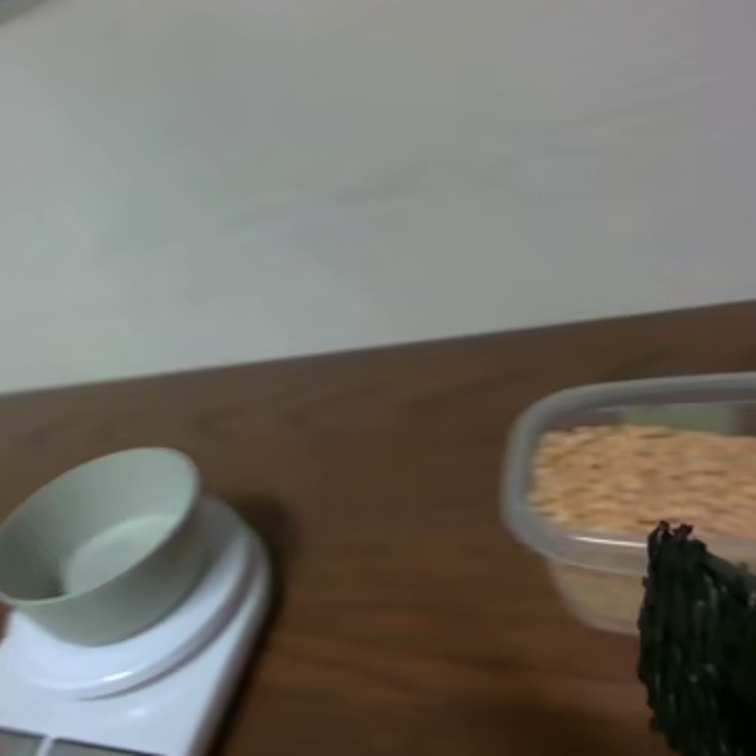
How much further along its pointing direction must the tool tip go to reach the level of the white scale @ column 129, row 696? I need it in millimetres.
163 millimetres
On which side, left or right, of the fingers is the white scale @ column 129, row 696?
left
